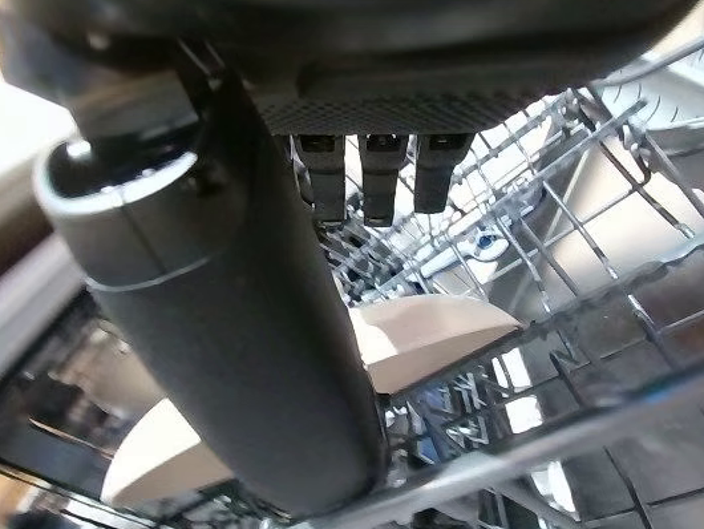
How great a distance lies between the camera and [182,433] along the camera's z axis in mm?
146

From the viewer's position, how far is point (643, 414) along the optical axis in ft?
0.300

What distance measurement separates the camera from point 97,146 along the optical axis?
0.058 meters

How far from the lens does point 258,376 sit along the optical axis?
68mm

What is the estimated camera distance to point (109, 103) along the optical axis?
0.054 m

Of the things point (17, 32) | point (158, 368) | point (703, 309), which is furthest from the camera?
point (703, 309)

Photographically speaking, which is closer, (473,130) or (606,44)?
(606,44)

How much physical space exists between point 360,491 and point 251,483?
2.9 cm

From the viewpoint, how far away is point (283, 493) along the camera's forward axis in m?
0.101

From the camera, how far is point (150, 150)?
5.6 cm

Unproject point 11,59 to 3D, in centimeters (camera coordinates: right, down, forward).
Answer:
(-4.3, -2.6, 5.2)

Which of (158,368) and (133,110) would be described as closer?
(133,110)

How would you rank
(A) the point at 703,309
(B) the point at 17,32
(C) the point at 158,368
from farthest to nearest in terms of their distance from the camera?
(A) the point at 703,309, (C) the point at 158,368, (B) the point at 17,32

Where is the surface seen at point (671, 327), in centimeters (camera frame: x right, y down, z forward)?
(17.9, 3.6, 22.6)

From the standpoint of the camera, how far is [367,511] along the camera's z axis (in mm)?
104

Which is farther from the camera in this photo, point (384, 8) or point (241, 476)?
point (241, 476)

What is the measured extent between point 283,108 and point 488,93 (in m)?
0.038

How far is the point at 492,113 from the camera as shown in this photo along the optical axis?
0.280 ft

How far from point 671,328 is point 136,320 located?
0.890 feet

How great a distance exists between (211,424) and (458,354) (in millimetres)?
96

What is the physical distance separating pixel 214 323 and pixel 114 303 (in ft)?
0.062

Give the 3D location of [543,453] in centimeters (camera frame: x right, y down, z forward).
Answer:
(4.4, 4.4, 9.0)

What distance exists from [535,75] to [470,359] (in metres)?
0.109
